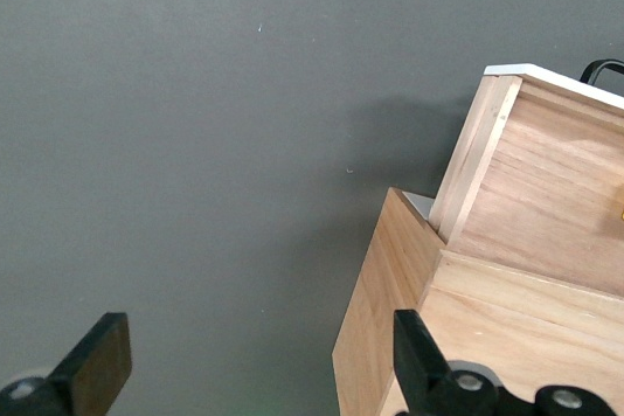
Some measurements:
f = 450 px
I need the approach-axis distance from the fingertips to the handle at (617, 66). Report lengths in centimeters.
24.9 centimeters.
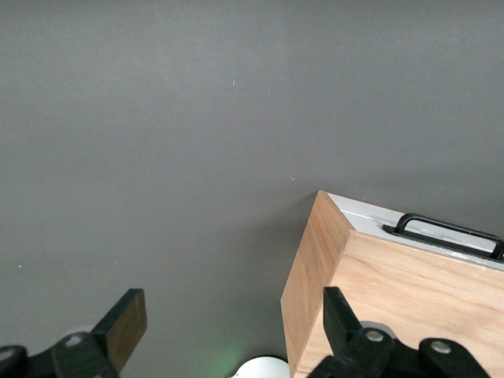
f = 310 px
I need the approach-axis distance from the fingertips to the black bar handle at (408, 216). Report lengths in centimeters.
27.4 centimeters.
